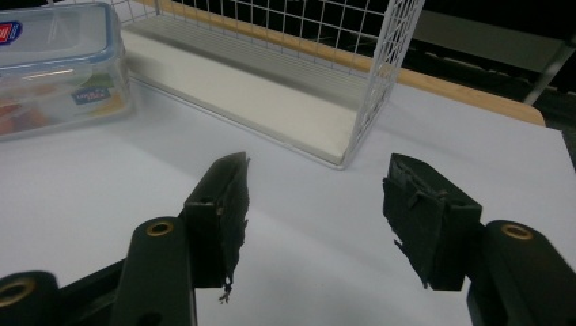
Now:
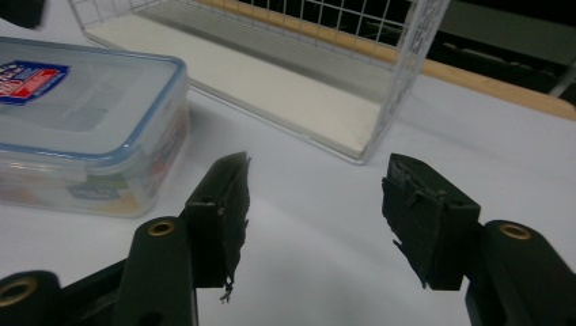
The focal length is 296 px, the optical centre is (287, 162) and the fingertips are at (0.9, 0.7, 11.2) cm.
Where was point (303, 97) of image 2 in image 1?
[285, 106]
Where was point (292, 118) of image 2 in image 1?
[275, 127]
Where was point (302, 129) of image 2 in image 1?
[284, 137]
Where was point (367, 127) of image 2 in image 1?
[346, 133]
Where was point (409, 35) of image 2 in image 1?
[378, 49]
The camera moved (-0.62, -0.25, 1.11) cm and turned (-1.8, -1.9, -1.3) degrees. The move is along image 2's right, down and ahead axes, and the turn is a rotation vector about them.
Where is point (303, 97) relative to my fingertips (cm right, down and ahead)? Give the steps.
In image 1: (285, 106)
Lens distortion: small
Without the rotation = (285, 106) rotated by (1.8, 1.9, 1.3) degrees = (296, 96)
Parallax in x = 296 − 303 = -7 px, too small to triangulate
Estimated depth ≈ 30.8 cm
Right of the camera = (x − centre x) × depth ÷ focal length = (303 − 287) × 30.8 ÷ 296 = 1.7 cm
Down from the camera = (y − centre y) × depth ÷ focal length = (97 − 162) × 30.8 ÷ 296 = -6.8 cm
From the fingertips = (right, down, depth) − fingertips = (1.7, -6.8, 30.8) − (0.9, 0.7, 11.2) = (0.8, -7.5, 19.6) cm
Between the fingers? no
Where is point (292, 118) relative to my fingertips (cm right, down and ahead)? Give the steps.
In image 1: (275, 127)
Lens distortion: small
Without the rotation = (275, 127) rotated by (1.8, 1.9, 1.3) degrees = (286, 117)
Parallax in x = 286 − 292 = -6 px, too small to triangulate
Estimated depth ≈ 28.3 cm
Right of the camera = (x − centre x) × depth ÷ focal length = (292 − 287) × 28.3 ÷ 296 = 0.5 cm
Down from the camera = (y − centre y) × depth ÷ focal length = (118 − 162) × 28.3 ÷ 296 = -4.2 cm
From the fingertips = (right, down, depth) − fingertips = (0.5, -4.2, 28.3) − (0.9, 0.7, 11.2) = (-0.4, -4.9, 17.1) cm
Between the fingers? no
